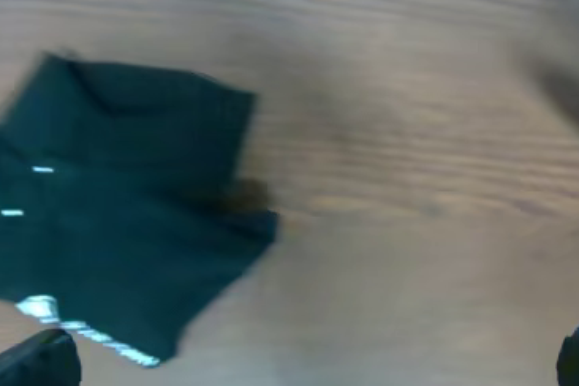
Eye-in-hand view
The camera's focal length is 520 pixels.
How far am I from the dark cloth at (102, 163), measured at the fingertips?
Roughly 312 millimetres.
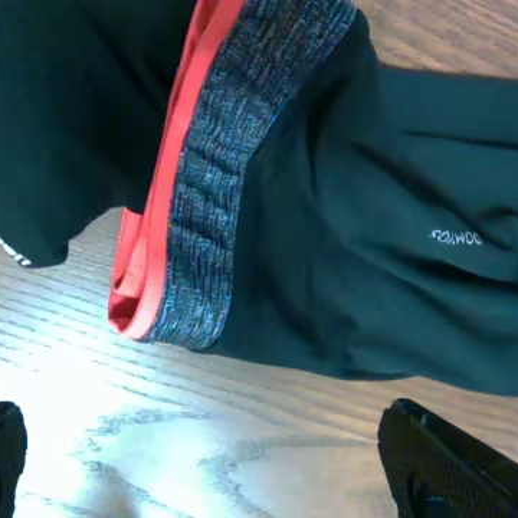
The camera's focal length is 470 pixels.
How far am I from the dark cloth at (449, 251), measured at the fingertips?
Roughly 249 millimetres.
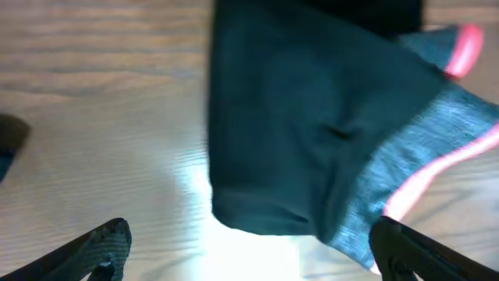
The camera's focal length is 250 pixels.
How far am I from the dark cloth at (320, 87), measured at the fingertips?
Roughly 161 millimetres.
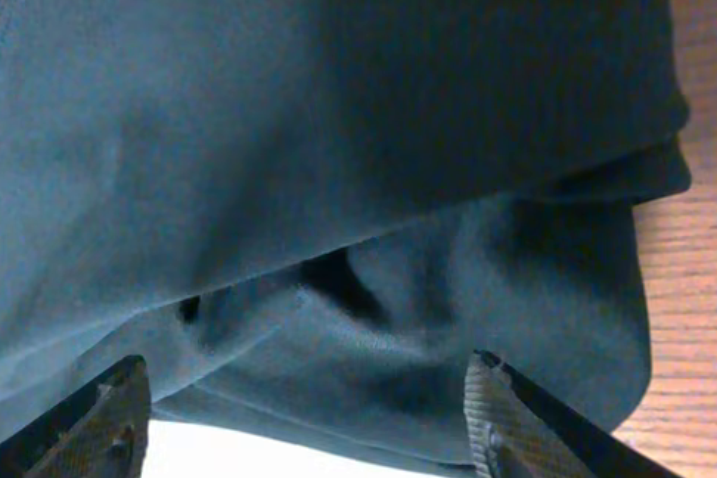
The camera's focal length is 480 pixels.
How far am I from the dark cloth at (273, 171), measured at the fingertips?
Roughly 63 millimetres.
